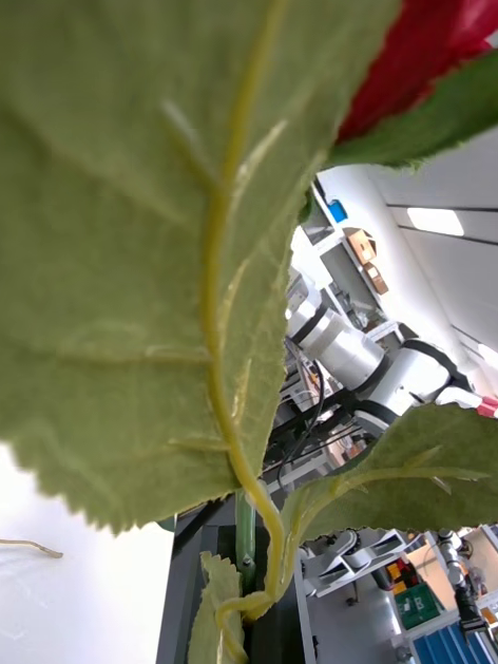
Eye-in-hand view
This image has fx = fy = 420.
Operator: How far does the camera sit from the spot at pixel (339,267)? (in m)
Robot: 5.59 meters
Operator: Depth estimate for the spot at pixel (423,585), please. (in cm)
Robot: 425 centimeters
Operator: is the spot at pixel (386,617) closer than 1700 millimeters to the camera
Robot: no
